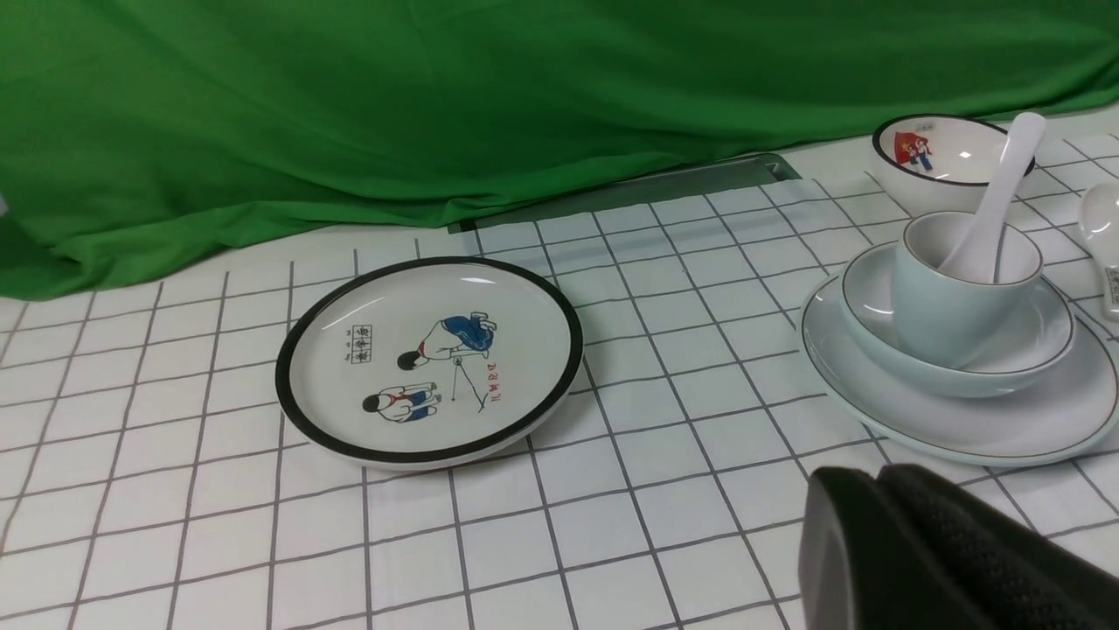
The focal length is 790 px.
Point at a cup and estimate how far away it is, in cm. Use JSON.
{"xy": [949, 309], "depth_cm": 43.6}
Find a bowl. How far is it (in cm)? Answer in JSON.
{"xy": [938, 151], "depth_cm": 64.6}
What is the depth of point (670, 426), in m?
0.462
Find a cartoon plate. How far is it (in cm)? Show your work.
Position in the image: (433, 355)
Endpoints: (276, 387), (581, 340)
Apparent size = √((581 - 276)² + (387 - 340)²) = 309 px
True size ≈ 18.4 cm
Distance = focal length · true size / apparent size = 790 · 18.4 / 309 = 47.0 cm
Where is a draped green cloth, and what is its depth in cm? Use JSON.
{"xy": [227, 123], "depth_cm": 58.7}
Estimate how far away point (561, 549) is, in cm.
40.2
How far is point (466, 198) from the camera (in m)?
0.634
